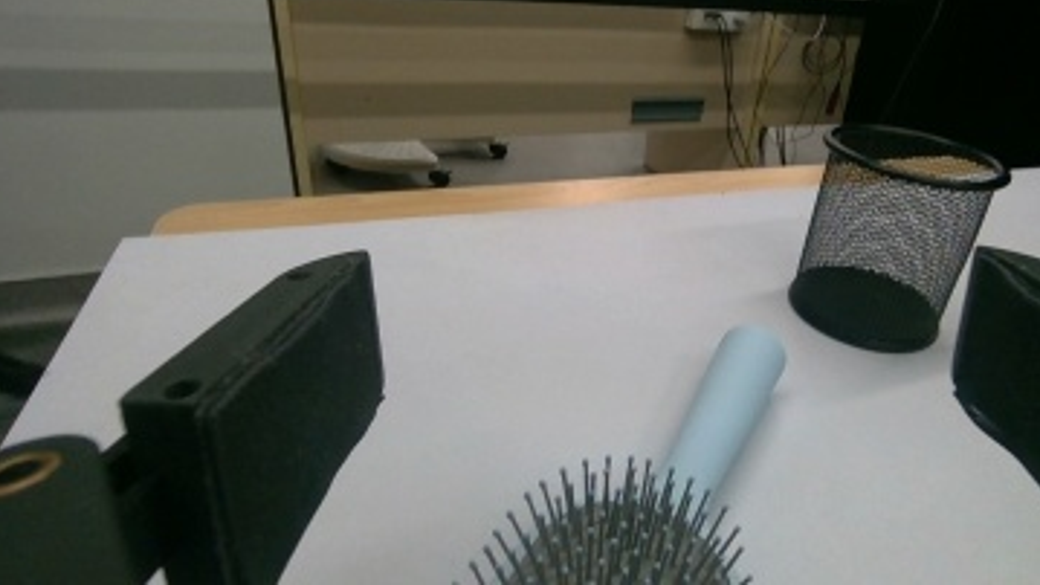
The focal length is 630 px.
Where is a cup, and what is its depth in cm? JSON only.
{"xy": [908, 183], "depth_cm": 28.8}
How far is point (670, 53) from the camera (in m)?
1.57
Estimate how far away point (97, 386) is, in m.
0.25
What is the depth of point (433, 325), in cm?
31.3
